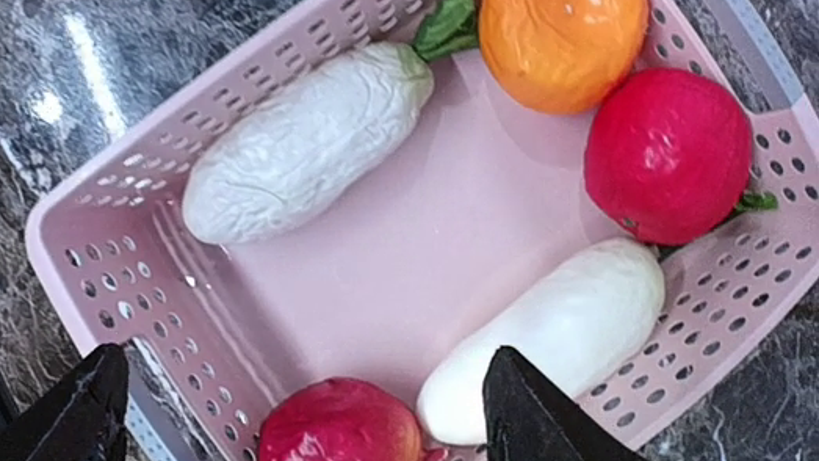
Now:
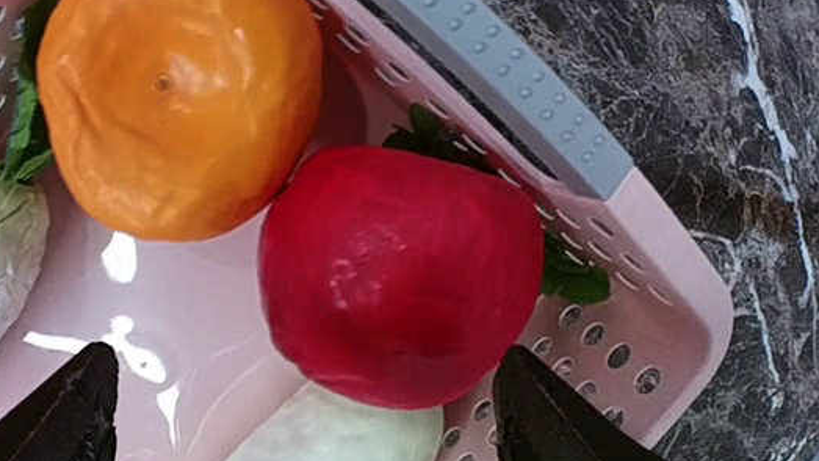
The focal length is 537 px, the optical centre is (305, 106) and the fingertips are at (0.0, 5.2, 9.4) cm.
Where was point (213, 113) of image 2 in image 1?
[601, 28]
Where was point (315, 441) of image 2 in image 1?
[600, 272]
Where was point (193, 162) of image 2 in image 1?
[589, 51]
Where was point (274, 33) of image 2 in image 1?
out of view
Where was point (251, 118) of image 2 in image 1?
[620, 36]
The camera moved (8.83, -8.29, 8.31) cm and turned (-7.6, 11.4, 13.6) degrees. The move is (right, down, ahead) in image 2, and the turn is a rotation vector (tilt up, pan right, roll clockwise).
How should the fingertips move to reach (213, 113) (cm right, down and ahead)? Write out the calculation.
Same point in image 1: (601, 28)
Lens distortion: too large to triangulate
Depth ≈ 12.2 cm
Right of the camera = (x − centre x) × depth ÷ focal length = (213 − 305) × 12.2 ÷ 537 = -2.1 cm
Down from the camera = (y − centre y) × depth ÷ focal length = (113 − 106) × 12.2 ÷ 537 = 0.2 cm
From the fingertips = (right, down, depth) − fingertips = (-2.1, 0.2, 12.2) − (0.0, 5.2, 9.4) = (-2.1, -5.0, 2.8) cm
Is that point where the fingertips would close? no
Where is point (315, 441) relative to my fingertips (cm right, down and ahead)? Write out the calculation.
Same point in image 1: (600, 272)
Lens distortion: too large to triangulate
Depth ≈ 13.7 cm
Right of the camera ≈ 0.3 cm
Down from the camera ≈ 9.8 cm
From the fingertips = (right, down, depth) − fingertips = (0.3, 9.8, 13.7) − (0.0, 5.2, 9.4) = (0.3, 4.6, 4.3) cm
Is that point where the fingertips would close? no
